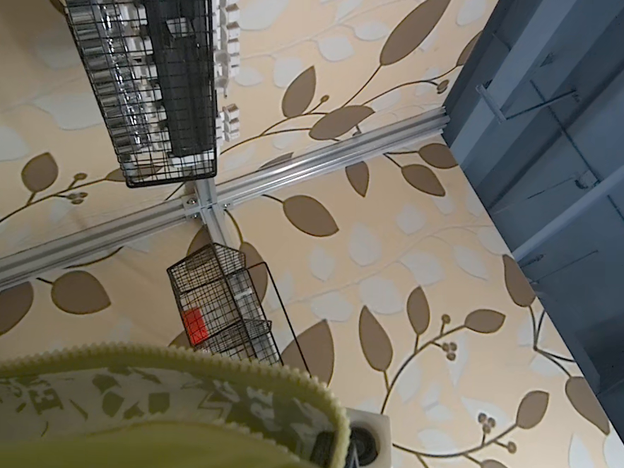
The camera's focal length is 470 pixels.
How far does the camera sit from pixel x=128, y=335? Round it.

roughly 81 cm

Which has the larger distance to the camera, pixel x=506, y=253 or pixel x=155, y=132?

pixel x=506, y=253

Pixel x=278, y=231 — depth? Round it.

roughly 90 cm

